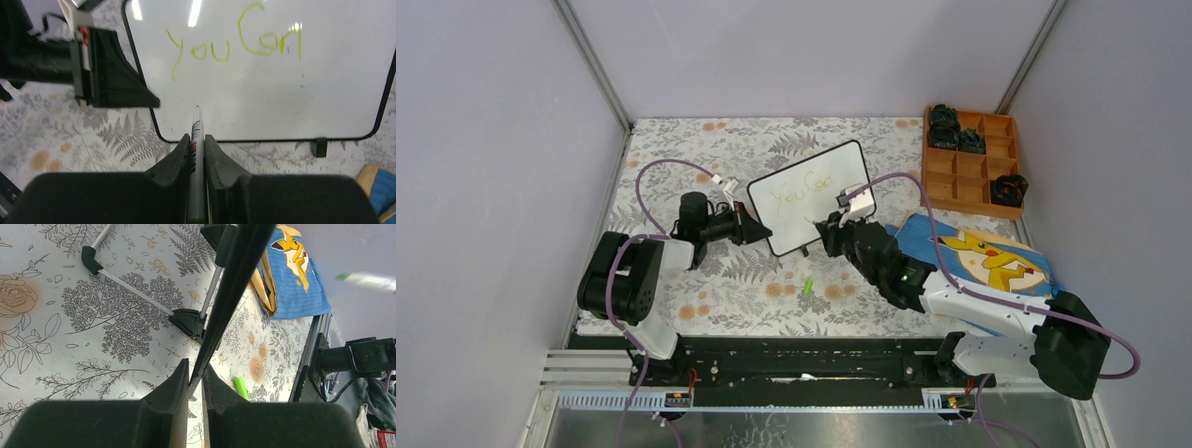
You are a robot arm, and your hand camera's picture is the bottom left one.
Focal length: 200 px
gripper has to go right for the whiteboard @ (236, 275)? yes
